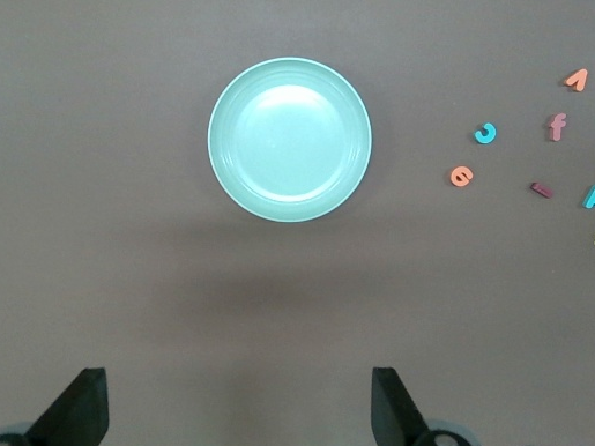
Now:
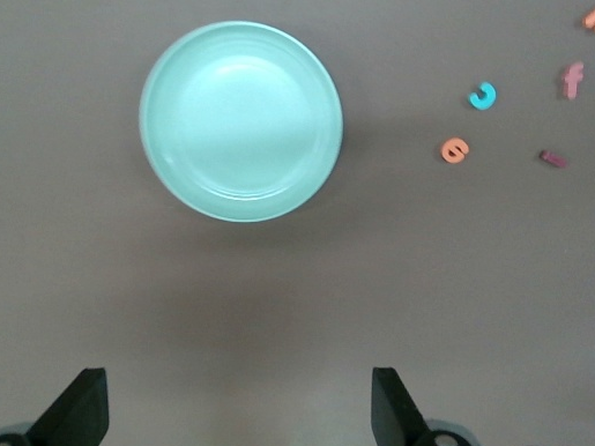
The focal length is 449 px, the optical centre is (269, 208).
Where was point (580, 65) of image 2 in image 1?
[563, 115]
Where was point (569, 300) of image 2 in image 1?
[555, 317]
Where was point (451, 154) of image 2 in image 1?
[458, 179]
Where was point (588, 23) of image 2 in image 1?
[569, 84]
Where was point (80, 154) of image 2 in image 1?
[149, 154]
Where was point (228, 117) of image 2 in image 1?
[277, 133]
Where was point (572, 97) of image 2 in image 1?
[557, 140]
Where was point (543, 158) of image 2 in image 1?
[533, 189]
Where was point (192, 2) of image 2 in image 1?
[259, 41]
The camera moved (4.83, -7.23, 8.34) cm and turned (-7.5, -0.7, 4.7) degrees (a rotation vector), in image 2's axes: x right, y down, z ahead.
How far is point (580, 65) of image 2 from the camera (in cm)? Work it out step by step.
In image 1: (563, 115)
Lens distortion: small
With the camera's turn undone = (563, 115) rotated by (7.5, 0.7, -4.7) degrees = (572, 25)
Disparity in y = 25 − 65 = -40 px
Pixels from centre = 25 − 208 = -183 px
Depth = (focal length × move down − pixels from centre × move ahead) ÷ disparity = (449 × (-7.23) − (-183) × 8.34) ÷ (-40) = (-3246.27 − (-1526.22)) ÷ (-40) = -1720.05 ÷ (-40) = 43.0 cm
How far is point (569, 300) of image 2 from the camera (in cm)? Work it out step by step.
In image 1: (555, 317)
Lens distortion: small
With the camera's turn undone = (555, 317) rotated by (7.5, 0.7, -4.7) degrees = (563, 234)
Disparity in y = 234 − 300 = -66 px
Pixels from centre = 234 − 208 = 26 px
Depth = (focal length × move down − pixels from centre × move ahead) ÷ disparity = (449 × (-7.23) − 26 × 8.34) ÷ (-66) = (-3246.27 − 216.84) ÷ (-66) = -3463.11 ÷ (-66) = 52.5 cm
